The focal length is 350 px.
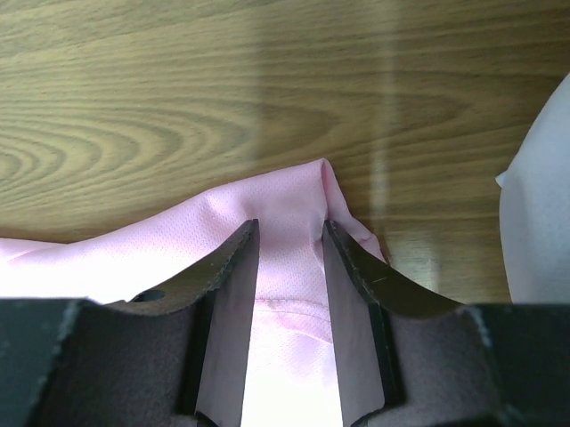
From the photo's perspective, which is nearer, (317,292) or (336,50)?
(336,50)

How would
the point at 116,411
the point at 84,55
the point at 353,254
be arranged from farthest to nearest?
the point at 84,55, the point at 353,254, the point at 116,411

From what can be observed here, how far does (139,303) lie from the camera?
70mm

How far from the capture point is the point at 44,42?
0.448 feet

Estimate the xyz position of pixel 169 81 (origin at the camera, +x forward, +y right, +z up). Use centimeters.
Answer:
(13.4, -4.6, 4.9)

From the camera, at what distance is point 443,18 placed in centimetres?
11.1

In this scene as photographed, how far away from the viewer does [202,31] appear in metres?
0.125

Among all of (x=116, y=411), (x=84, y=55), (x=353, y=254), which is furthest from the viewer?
(x=84, y=55)

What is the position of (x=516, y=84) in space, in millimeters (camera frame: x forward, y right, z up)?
(114, 75, 41)

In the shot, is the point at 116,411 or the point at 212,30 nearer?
the point at 116,411

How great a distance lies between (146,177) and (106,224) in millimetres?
36

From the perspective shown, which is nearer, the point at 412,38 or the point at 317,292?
the point at 412,38

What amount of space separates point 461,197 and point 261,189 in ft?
0.255

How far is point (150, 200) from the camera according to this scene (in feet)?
0.513

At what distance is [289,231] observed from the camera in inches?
6.08

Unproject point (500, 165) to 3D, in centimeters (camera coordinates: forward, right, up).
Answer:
(12.5, 7.6, 1.6)

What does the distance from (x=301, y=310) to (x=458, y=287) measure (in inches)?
2.87

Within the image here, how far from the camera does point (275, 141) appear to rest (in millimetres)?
136

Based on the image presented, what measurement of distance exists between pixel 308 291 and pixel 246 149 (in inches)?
2.90

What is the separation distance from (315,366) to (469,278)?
0.089 metres

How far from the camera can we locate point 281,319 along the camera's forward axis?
7.01 inches

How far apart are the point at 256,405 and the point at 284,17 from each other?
0.198 metres

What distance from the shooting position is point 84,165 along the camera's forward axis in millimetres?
155
